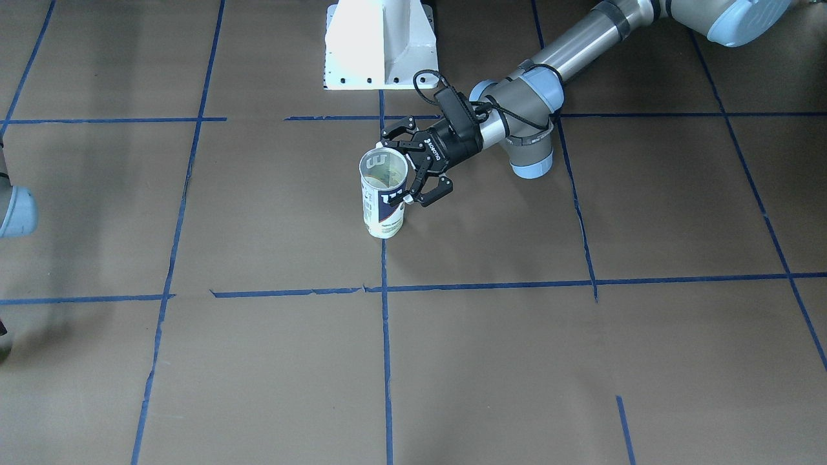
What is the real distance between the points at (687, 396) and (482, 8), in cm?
99.0
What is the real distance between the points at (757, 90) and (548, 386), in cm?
91.4
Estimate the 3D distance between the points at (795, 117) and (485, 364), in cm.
96.8
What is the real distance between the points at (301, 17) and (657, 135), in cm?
90.1
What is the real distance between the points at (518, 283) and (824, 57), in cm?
104.5
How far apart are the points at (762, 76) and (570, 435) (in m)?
1.008
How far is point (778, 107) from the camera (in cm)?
106.5
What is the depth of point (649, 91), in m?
1.066
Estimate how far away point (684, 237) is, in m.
0.908
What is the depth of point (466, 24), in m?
1.127
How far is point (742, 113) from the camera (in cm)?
105.5
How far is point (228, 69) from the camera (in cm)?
102.6
